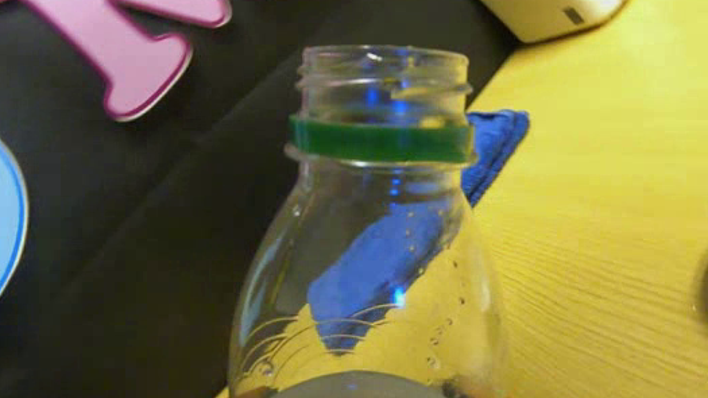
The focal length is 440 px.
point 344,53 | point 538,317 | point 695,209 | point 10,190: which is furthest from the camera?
point 10,190

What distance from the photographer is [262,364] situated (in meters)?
0.078

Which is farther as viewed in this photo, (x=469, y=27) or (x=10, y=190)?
(x=469, y=27)

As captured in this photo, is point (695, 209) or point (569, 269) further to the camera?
point (569, 269)

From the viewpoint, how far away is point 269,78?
1.531 feet

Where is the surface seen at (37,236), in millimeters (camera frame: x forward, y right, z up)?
(388, -352, -48)

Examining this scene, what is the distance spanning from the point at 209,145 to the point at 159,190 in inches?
3.11

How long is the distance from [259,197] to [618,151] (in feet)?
1.225

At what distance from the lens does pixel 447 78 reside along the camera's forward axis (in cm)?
7.3

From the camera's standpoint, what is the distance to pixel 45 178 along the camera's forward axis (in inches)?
15.04

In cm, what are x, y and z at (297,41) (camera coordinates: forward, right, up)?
(47.0, -6.7, 20.5)

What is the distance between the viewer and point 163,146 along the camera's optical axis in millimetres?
434

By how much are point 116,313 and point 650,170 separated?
559mm

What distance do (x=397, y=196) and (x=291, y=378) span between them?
43 millimetres

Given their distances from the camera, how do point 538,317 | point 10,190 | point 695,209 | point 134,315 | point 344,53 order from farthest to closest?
point 134,315
point 10,190
point 538,317
point 695,209
point 344,53

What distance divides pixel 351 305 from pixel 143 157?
425 mm

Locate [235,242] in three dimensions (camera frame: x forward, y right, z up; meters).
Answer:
(0.489, -0.137, -0.057)

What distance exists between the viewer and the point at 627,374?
0.174 metres

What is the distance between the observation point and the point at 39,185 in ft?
1.249

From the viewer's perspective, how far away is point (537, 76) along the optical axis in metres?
0.533

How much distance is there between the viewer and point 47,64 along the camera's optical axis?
1.177 ft

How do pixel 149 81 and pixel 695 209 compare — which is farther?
pixel 149 81

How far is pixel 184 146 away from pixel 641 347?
45.1 centimetres
